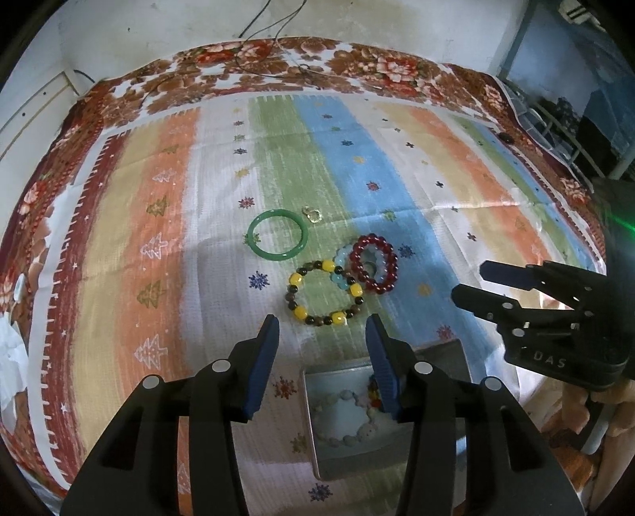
### Which sits further from the lens, the spot at (260, 130) or the spot at (452, 275)?
The spot at (260, 130)

### Which is nearest the camera out of the spot at (376, 238) and the spot at (384, 136)?
The spot at (376, 238)

### What's the range from the camera to the spot at (232, 326)?
23.0 cm

### dist the spot at (452, 275) to the spot at (314, 311)?
19.3 cm

### the depth at the spot at (314, 311)?
25.6 cm

### How far from the spot at (260, 130) is the spot at (232, 326)?
36.1 cm

### Is the spot at (393, 328) at less than 40 cm from the camera? True or false?
True

